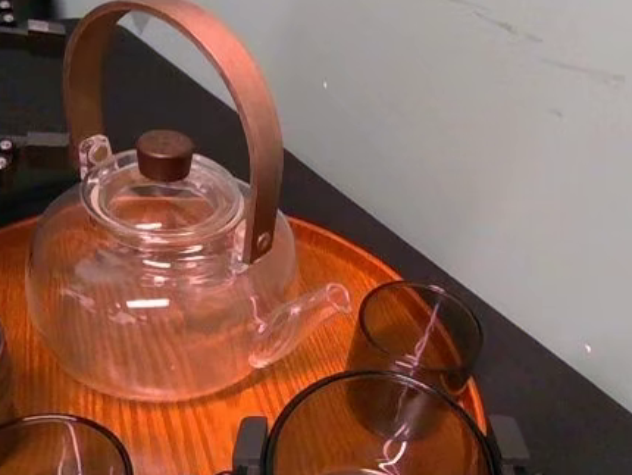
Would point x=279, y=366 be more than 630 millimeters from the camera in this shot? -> no
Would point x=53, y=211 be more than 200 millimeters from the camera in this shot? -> yes
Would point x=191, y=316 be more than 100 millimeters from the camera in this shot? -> yes
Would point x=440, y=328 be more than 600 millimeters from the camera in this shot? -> no
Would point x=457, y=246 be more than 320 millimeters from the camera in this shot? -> yes
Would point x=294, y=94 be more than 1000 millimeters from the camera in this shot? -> no
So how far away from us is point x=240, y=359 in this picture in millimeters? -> 294
